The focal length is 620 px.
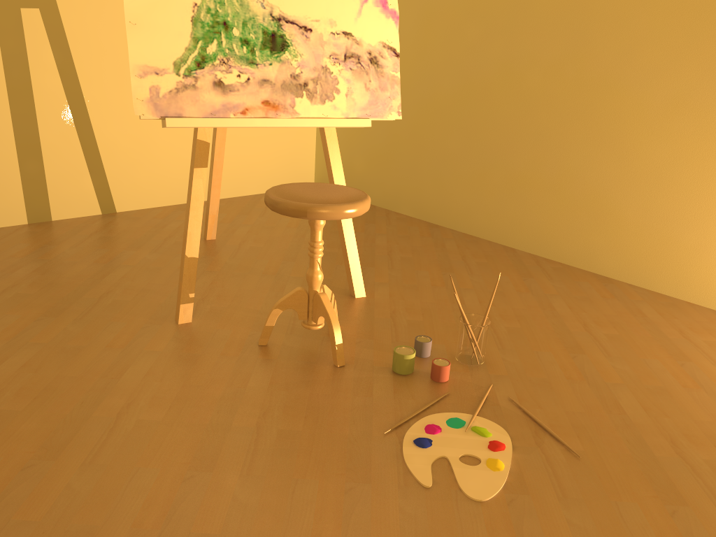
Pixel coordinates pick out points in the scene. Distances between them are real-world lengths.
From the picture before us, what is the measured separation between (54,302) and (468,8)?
257 centimetres

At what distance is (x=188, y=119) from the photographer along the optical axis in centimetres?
213

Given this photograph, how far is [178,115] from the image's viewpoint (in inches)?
83.8

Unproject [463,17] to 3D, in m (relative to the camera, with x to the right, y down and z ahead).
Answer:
(0.58, -1.39, 3.44)

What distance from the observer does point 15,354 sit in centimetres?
201

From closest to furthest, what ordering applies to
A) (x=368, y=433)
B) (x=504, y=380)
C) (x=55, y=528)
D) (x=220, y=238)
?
(x=55, y=528), (x=368, y=433), (x=504, y=380), (x=220, y=238)

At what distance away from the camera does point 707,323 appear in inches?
103

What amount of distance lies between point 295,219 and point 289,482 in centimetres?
240

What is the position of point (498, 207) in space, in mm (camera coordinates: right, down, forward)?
(792, -346, 3504)

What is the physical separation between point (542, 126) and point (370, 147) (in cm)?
129

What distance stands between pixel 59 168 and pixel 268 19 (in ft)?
5.78

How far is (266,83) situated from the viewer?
7.43 ft

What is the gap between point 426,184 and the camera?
12.7ft

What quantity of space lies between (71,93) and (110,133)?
0.97 ft

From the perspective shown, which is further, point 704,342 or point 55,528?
point 704,342

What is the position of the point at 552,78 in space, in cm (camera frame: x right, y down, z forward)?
(98, -96, 312)

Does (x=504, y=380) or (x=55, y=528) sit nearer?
(x=55, y=528)

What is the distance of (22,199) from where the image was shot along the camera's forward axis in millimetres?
3294

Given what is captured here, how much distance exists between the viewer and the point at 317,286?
6.93ft

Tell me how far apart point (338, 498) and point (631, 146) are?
2251 millimetres

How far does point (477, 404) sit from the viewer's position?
1898 mm

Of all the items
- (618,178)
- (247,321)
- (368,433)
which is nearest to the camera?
(368,433)

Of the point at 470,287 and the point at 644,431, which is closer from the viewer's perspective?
the point at 644,431
